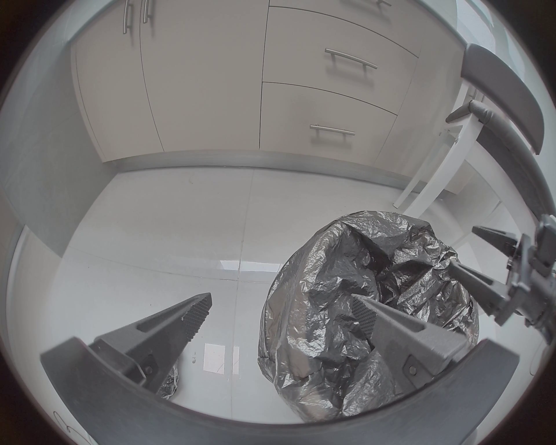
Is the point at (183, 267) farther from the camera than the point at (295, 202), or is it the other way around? The point at (295, 202).
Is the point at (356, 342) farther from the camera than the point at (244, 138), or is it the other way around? The point at (244, 138).
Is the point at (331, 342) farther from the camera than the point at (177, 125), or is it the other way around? The point at (177, 125).
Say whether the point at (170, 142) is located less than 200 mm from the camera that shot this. No.
